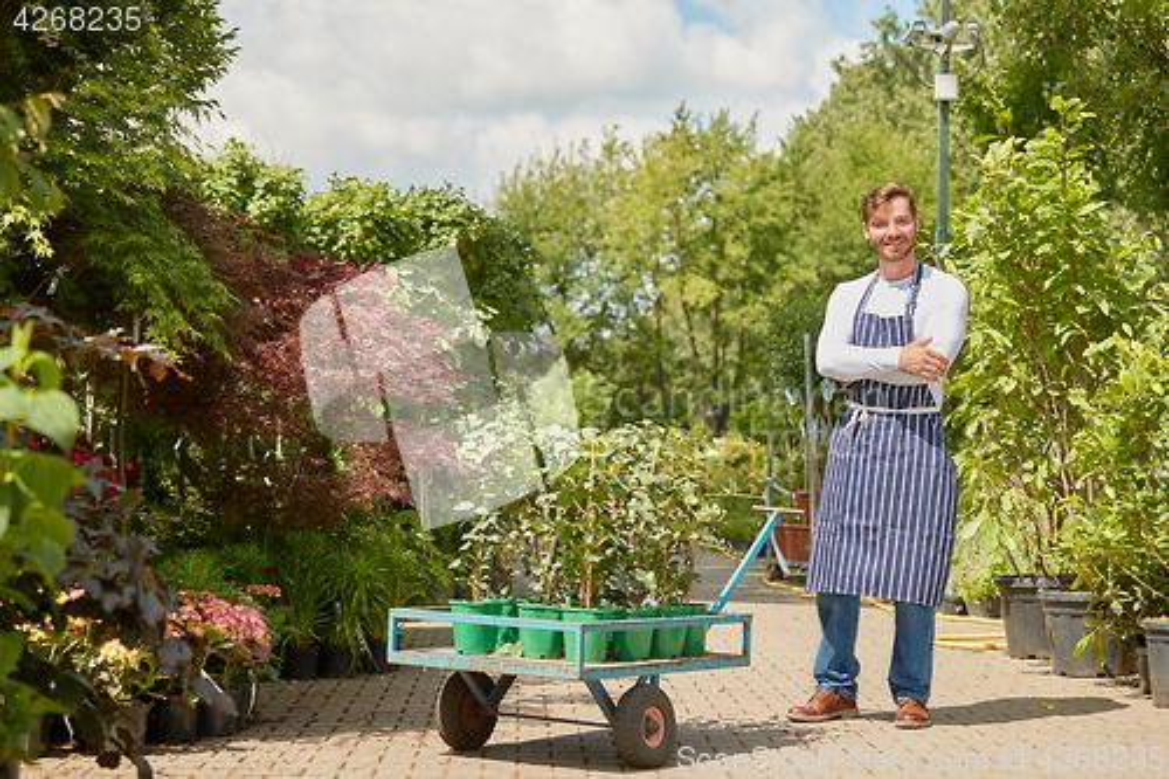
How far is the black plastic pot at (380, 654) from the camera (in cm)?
709.8
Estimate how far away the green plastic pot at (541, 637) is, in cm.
444.5
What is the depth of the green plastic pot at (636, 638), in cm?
441.4
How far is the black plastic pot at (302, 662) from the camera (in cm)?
668.8
